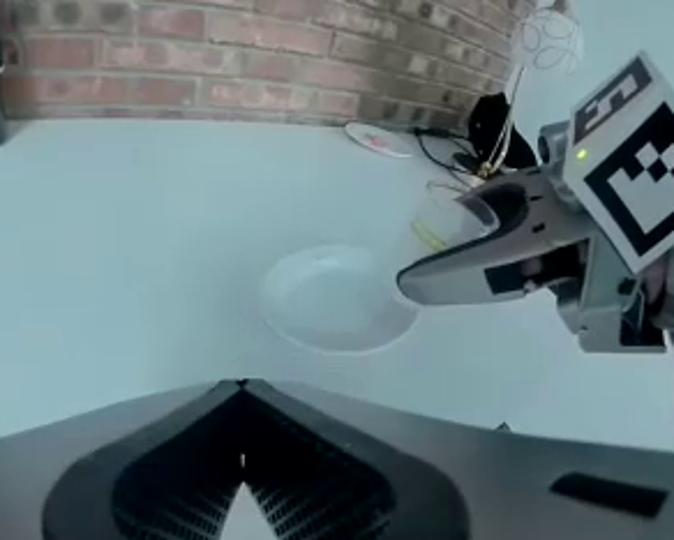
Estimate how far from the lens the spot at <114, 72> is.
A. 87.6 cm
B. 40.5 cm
B. 40.5 cm

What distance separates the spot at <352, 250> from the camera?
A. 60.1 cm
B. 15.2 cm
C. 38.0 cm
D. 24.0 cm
C. 38.0 cm

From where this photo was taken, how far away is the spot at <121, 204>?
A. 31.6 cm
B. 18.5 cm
A. 31.6 cm

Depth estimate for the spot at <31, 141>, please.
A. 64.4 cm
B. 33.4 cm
B. 33.4 cm

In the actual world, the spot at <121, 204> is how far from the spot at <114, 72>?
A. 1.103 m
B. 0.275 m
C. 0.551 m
B. 0.275 m

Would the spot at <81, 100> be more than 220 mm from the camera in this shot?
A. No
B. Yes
B. Yes

